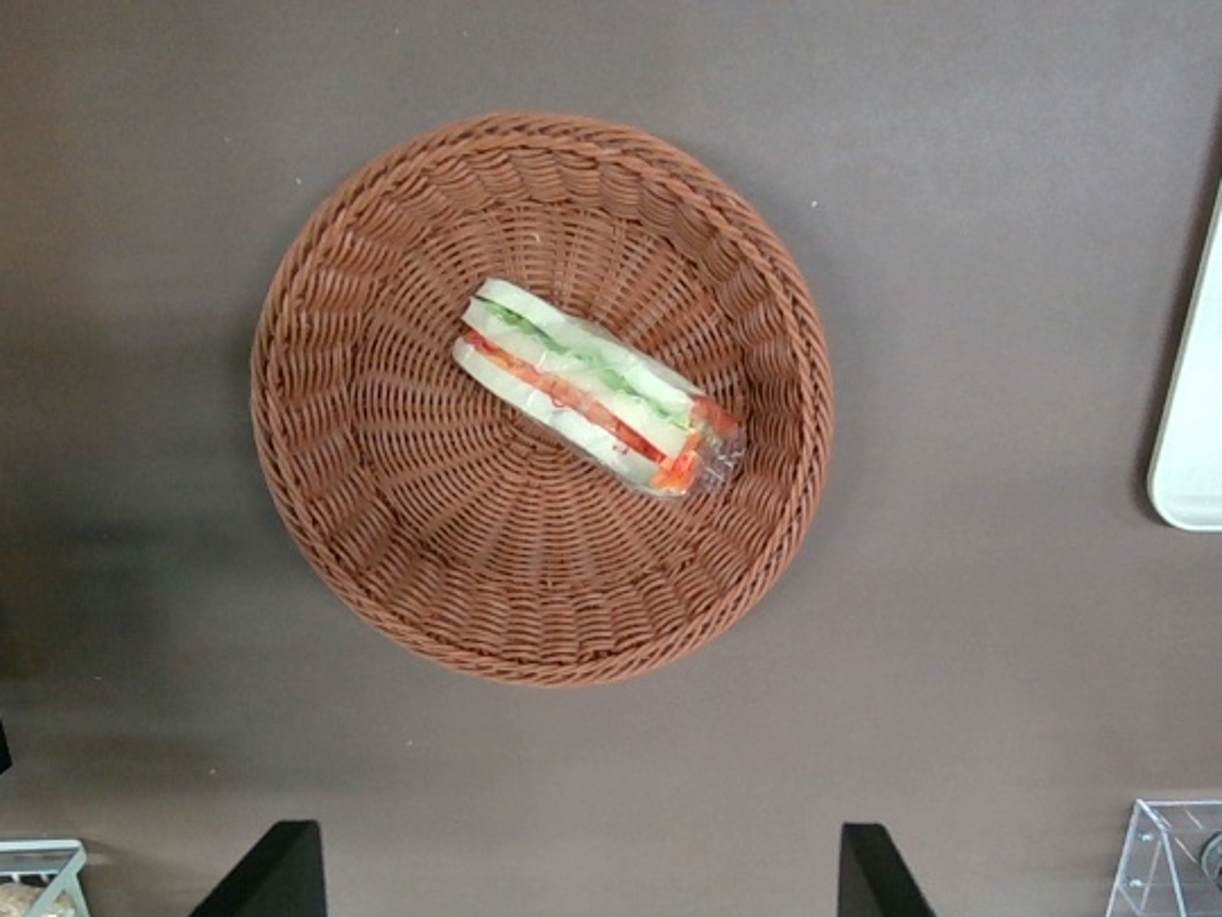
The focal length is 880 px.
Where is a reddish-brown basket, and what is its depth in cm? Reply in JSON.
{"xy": [376, 476], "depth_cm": 49.6}
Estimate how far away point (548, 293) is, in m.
0.46
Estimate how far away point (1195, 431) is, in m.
0.51
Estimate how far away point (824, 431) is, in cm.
44.4
